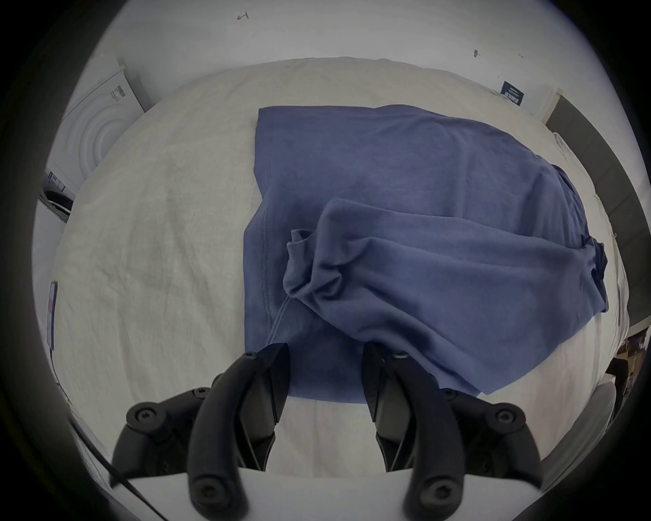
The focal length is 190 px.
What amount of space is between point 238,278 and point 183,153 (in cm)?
21.2

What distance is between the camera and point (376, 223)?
0.162 m

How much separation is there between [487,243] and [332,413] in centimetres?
20.8

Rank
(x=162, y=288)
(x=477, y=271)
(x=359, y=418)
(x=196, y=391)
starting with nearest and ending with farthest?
(x=196, y=391) < (x=359, y=418) < (x=162, y=288) < (x=477, y=271)

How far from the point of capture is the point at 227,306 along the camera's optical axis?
0.120m

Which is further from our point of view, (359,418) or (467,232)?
(467,232)

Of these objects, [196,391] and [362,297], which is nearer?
[196,391]

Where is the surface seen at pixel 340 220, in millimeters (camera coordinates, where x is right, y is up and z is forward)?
(12, 33, 155)

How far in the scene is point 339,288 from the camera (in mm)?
146

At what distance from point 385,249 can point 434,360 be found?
10.4cm

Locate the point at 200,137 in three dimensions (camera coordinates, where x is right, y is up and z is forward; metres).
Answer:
(-0.178, 0.175, 0.197)

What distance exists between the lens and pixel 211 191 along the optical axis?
0.514ft

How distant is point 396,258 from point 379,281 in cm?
2.5

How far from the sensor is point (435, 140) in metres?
0.183

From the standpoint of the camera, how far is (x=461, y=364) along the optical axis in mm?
122

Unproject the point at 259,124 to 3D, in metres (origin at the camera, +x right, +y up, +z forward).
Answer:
(-0.084, 0.172, 0.194)

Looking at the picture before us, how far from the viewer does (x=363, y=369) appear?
0.127 m

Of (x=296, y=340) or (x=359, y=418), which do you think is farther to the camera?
(x=296, y=340)

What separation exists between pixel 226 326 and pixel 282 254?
0.064 meters

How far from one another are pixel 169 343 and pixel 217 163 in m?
0.183

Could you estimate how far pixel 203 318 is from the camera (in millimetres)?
117

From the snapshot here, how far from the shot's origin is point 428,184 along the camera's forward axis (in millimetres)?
154

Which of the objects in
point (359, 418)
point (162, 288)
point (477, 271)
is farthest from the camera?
point (477, 271)
